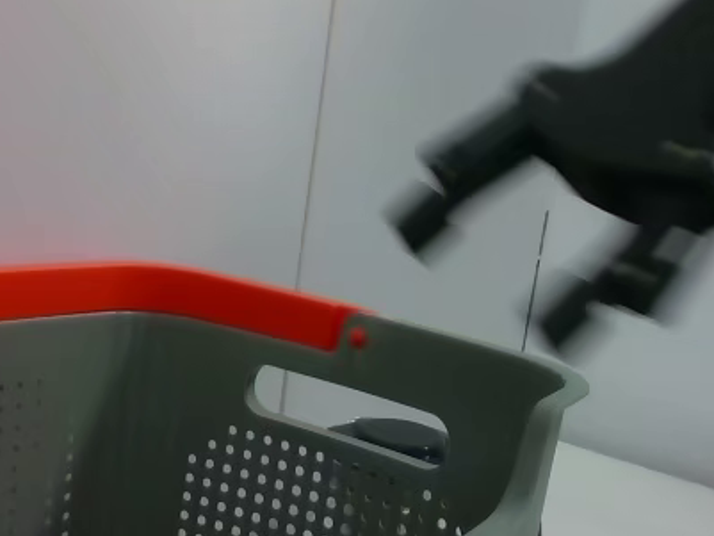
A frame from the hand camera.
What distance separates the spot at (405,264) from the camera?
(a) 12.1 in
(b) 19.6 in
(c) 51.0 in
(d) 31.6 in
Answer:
(d) 31.6 in
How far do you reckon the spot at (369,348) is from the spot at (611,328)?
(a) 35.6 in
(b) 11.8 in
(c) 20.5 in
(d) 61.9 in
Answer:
(c) 20.5 in
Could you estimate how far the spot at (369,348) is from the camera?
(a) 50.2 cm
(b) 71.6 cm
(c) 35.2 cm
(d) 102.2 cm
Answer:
(a) 50.2 cm
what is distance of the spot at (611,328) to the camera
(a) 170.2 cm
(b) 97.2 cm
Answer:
(b) 97.2 cm
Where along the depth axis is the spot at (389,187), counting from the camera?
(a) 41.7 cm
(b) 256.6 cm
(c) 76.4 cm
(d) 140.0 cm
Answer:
(c) 76.4 cm
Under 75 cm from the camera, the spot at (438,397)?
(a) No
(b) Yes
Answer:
(b) Yes
